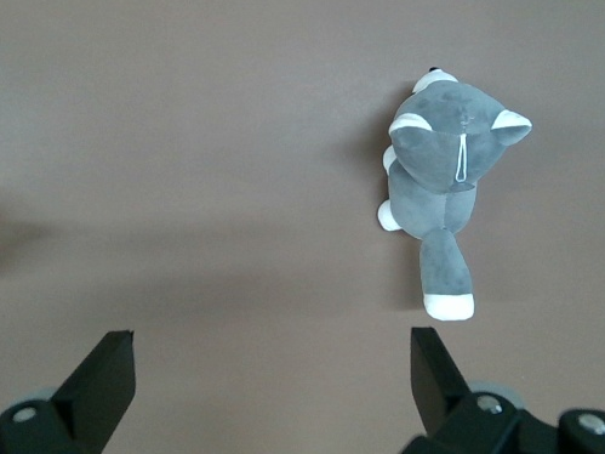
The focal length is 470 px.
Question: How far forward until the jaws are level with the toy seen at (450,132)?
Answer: Around 29.7 centimeters forward.

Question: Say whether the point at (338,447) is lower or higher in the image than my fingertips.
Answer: The point at (338,447) is lower in the image.

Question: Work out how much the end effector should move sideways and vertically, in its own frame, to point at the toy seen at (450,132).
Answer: Move 15.6 centimeters right and 5.6 centimeters up.

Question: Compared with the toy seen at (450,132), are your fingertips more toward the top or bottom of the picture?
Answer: The fingertips are nearer the bottom of the picture than the toy seen at (450,132).

